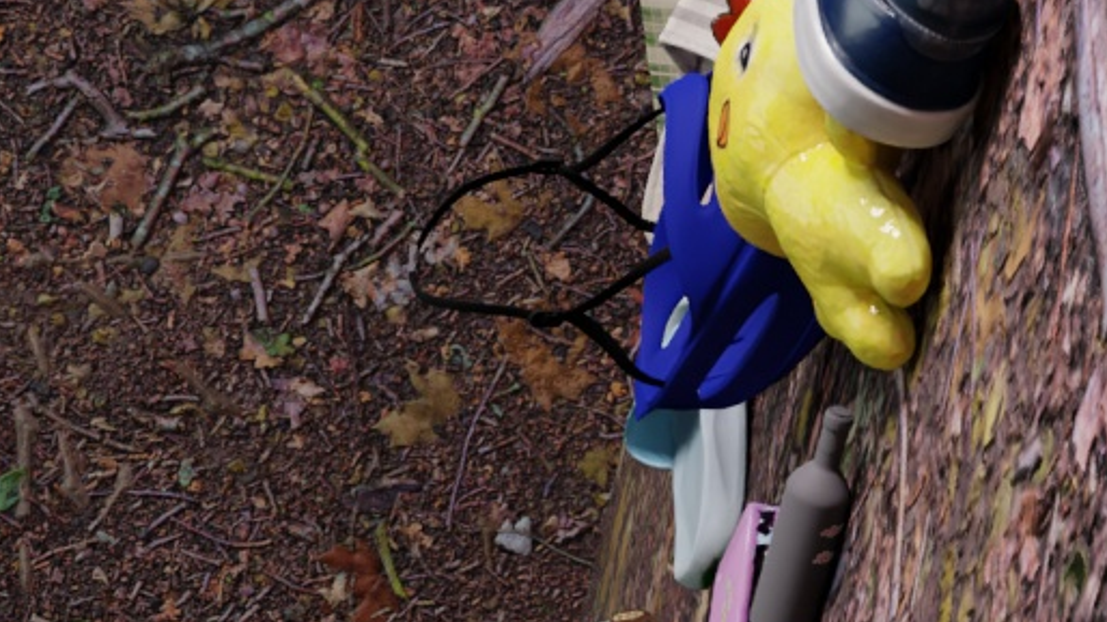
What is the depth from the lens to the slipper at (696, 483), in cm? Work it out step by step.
Edges: (687, 408), (687, 589)
True span parallel to the image plane ≈ 12.6 cm
Apparent span = 589 - 408 = 181 px
Focal length ≈ 1980 px
Distance = focal length * true span / apparent span = 1980 * 12.6 / 181 = 137.8 cm
